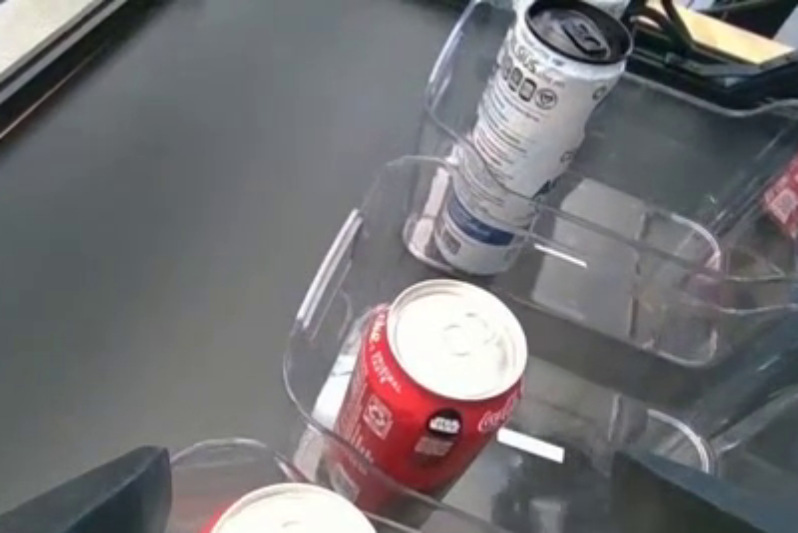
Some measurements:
Tap the red coca-cola can near <441, 362> on its side farthest from the silver can near <565, 48>. Does it scoot right or left as the camera sees it?
Answer:
right
Suppose the silver can near <565, 48> gets bumped rightward in the photo. Does that move it toward the centre?
Answer:
no
To drag a selection box from the center of the silver can near <565, 48> to the center of the red coca-cola can near <441, 362> in top-origin pixel coordinates, would the y displacement be positive or negative?
Answer:
positive
Suppose the image is mirrored top-to-bottom; is the red coca-cola can near <441, 362> then positioned higher in it than the silver can near <565, 48>?
Answer:
yes
